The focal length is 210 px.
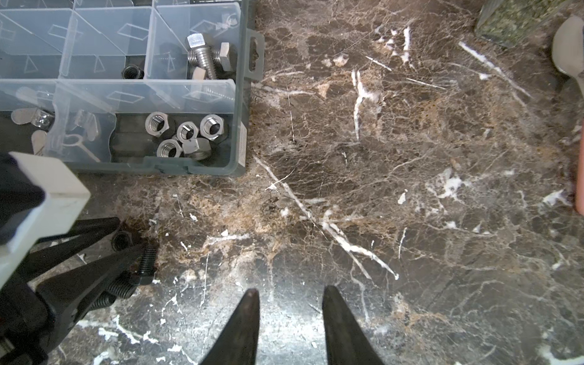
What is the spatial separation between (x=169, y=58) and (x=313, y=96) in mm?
141

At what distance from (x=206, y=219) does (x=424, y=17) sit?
303 millimetres

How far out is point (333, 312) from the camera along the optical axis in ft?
0.253

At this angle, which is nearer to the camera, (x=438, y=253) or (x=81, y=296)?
(x=81, y=296)

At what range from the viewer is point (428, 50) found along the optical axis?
0.216 m

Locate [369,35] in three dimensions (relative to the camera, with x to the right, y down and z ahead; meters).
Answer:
(0.084, -0.148, 0.222)

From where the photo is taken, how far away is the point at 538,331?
179 mm

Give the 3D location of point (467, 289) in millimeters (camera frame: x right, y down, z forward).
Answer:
(156, 89, 187)

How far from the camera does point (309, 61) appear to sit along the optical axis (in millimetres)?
222

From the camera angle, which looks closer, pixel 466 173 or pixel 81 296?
pixel 81 296

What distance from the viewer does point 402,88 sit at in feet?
0.698

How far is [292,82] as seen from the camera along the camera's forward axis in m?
0.221

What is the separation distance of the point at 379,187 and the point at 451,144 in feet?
0.266

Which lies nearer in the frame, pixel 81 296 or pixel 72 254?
pixel 81 296

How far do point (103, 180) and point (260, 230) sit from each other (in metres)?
0.174

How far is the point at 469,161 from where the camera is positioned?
7.87 inches

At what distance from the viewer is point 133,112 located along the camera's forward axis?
0.220 m

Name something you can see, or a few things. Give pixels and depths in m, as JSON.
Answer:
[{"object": "grey organiser box", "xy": [243, 124], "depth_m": 0.181}]
